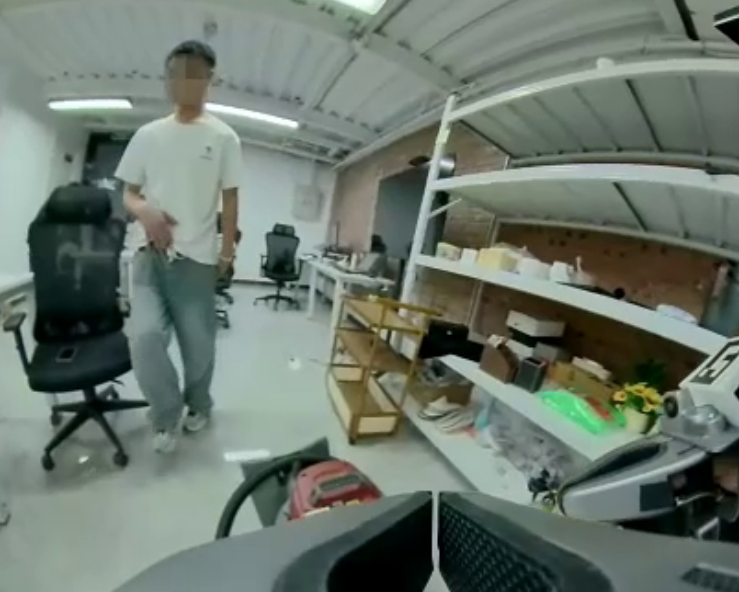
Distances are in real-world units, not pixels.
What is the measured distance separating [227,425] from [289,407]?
1.346ft

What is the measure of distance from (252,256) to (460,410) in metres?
5.23

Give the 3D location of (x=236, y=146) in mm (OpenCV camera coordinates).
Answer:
(-613, -685, 1231)

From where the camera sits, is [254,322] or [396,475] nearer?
[396,475]

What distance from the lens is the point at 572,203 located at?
106.8 centimetres

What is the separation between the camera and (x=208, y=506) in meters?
0.89

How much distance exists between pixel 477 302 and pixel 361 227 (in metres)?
2.82

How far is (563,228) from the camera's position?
144.7cm

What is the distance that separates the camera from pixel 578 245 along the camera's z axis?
4.413 ft

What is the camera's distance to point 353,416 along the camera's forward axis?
1.40m

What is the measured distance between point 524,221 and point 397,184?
127.7 centimetres

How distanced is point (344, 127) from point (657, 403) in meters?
4.97

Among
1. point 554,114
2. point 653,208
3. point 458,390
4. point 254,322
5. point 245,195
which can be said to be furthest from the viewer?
point 245,195

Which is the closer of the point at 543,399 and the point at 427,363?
the point at 543,399

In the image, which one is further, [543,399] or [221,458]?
[221,458]

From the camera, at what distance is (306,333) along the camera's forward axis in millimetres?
3236

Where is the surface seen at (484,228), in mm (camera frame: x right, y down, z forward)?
(862, -549, 2057)

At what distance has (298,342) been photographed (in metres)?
2.91

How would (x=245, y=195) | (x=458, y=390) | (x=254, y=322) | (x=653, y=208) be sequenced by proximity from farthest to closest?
1. (x=245, y=195)
2. (x=254, y=322)
3. (x=458, y=390)
4. (x=653, y=208)

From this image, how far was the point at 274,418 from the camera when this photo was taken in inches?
62.13

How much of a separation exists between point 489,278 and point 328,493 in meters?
0.99

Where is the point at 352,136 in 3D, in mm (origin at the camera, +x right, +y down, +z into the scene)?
(-347, -2527, 4385)

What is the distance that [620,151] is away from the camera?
3.592 feet
